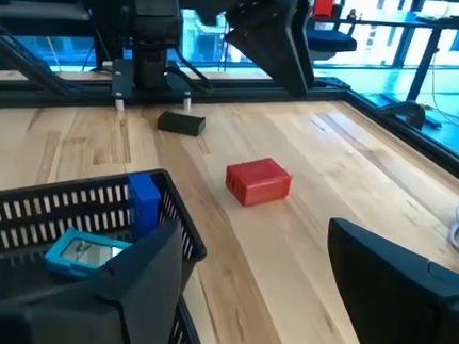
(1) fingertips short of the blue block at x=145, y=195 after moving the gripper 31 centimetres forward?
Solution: no
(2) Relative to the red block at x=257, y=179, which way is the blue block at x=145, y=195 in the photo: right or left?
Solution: left
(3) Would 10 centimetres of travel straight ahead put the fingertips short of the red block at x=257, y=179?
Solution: yes
